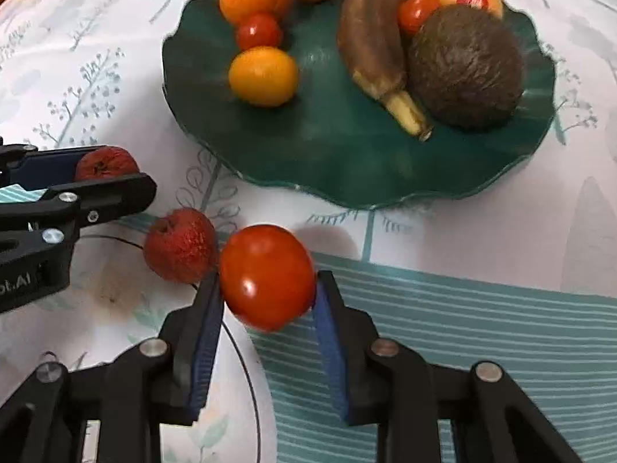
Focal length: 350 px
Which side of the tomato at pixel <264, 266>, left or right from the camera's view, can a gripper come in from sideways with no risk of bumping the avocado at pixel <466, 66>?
Left

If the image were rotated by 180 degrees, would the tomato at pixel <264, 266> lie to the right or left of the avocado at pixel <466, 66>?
Right

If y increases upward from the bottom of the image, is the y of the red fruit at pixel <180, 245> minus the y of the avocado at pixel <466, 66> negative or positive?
Negative

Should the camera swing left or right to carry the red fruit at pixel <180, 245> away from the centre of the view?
Right

